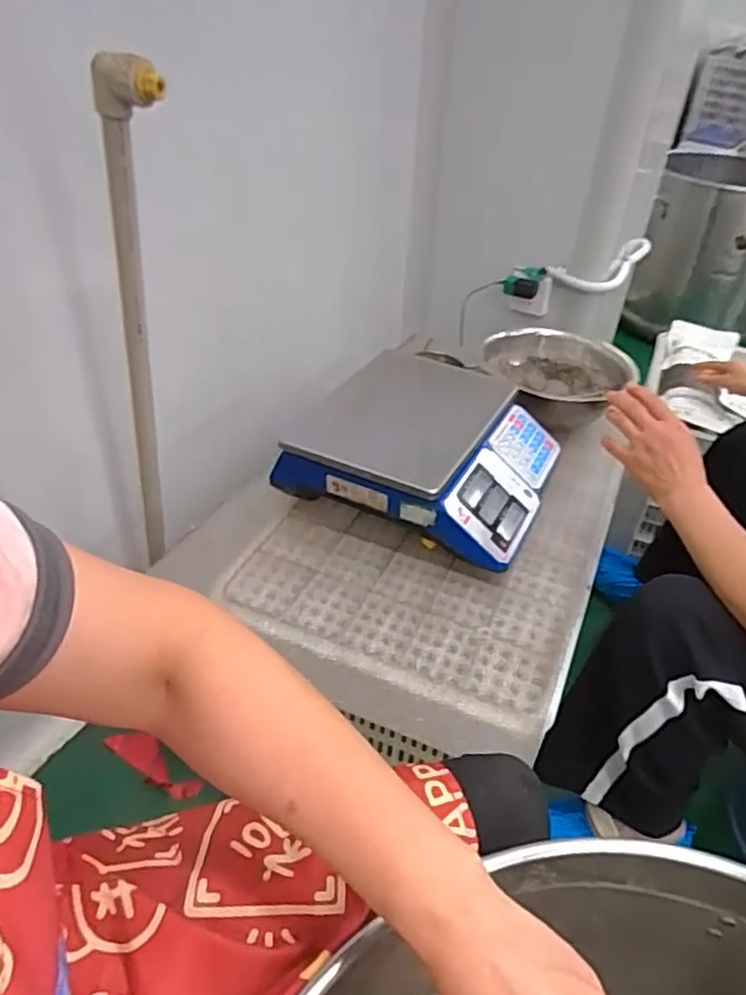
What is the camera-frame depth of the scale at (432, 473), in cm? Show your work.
Opposite edges: (289, 426), (535, 519)
True size across the line of sight ≈ 36.2 cm
Size in the image = √((535 − 289)² + (519 − 426)²) = 263 px
Focal length ≈ 660 px
Distance = focal length × true size / size in the image = 660 × 36.2 / 263 = 90.8 cm
